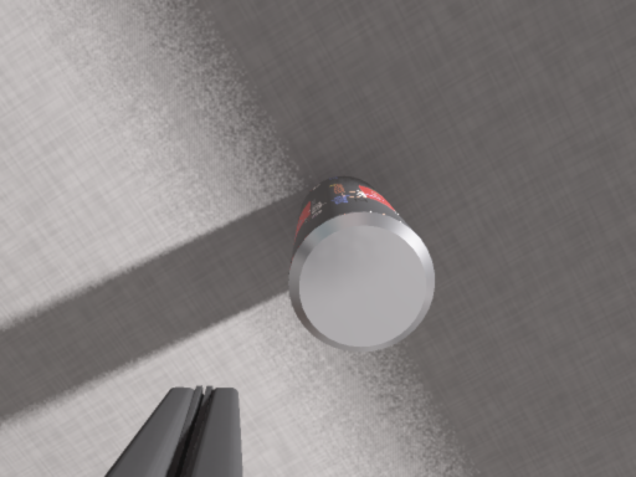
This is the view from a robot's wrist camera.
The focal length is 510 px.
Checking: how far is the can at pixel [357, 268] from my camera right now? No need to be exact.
Its depth is about 18 cm.
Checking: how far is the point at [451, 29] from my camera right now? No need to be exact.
Its depth is about 29 cm.
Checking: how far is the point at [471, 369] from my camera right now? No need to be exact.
Its depth is about 33 cm.
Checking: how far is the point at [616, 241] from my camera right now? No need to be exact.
Its depth is about 31 cm.
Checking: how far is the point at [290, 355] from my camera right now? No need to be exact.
Its depth is about 33 cm.
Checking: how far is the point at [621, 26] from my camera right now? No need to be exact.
Its depth is about 29 cm.
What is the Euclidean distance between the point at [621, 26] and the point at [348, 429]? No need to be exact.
Around 30 cm.
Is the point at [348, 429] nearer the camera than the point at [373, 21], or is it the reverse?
The nearer one is the point at [373, 21].
